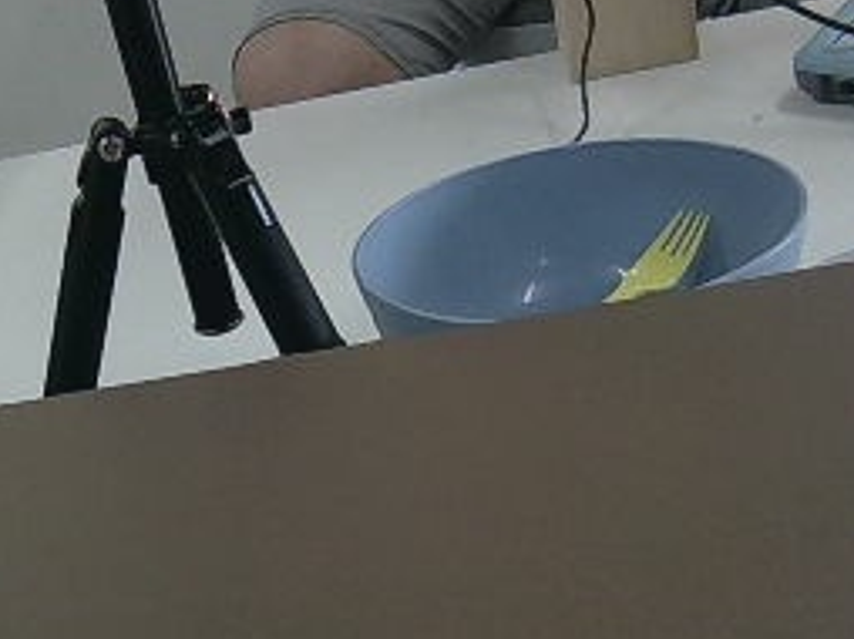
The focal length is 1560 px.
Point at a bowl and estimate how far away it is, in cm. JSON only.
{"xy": [532, 233], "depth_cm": 76.2}
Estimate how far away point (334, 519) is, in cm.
51.1
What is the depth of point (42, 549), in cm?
53.4
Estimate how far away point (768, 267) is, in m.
0.618
